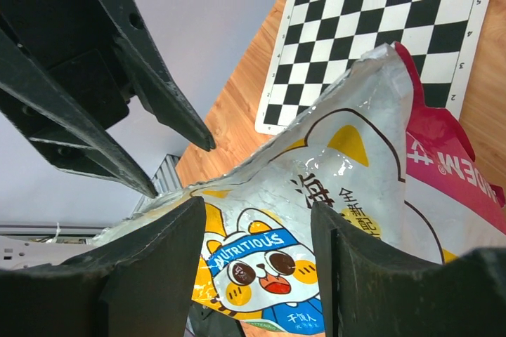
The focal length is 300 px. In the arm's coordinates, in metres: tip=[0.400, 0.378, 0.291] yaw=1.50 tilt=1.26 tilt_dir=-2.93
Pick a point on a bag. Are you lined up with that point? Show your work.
Bag: at (391, 172)
Spot straight below the gripper: (423, 230)
Gap right in the picture ≈ 0.055 m, after correcting for the viewing angle (in raw pixels, the point is left of the landing spot)
Gap up in the picture ≈ 0.012 m
Picture right, in the arm's axes = (cos(yaw), sin(yaw)) = (cos(1.50), sin(1.50)) = (0.071, 0.997)
Picture up, in the arm's axes = (-sin(yaw), cos(yaw)) = (-0.997, 0.071)
Move = gap right × picture right + gap up × picture up = 0.055 × (0.071, 0.997) + 0.012 × (-0.997, 0.071) = (-0.008, 0.056) m
Target = tip + move = (0.400, 0.378) + (-0.008, 0.056) = (0.392, 0.434) m
Length of the move = √((-0.008)² + 0.056²) = 0.057 m
Lined up (within 0.02 m)? 0.057 ≥ 0.02, so no
